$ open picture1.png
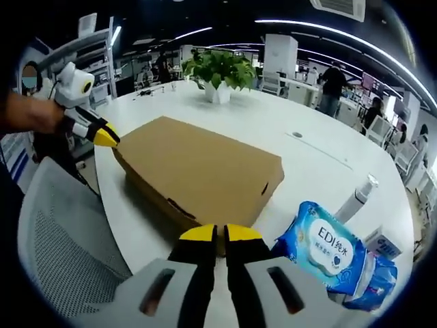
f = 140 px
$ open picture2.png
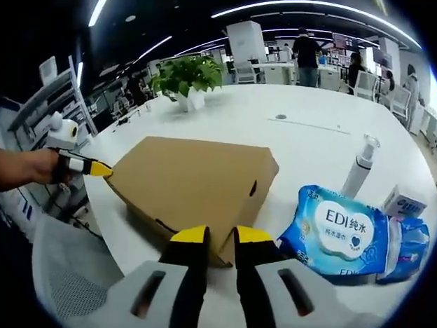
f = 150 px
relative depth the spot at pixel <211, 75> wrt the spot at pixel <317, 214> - 44.4 cm
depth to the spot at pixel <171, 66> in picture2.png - 52.4 cm
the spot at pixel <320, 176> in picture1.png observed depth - 30.4 cm
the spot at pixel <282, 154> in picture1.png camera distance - 37.4 cm
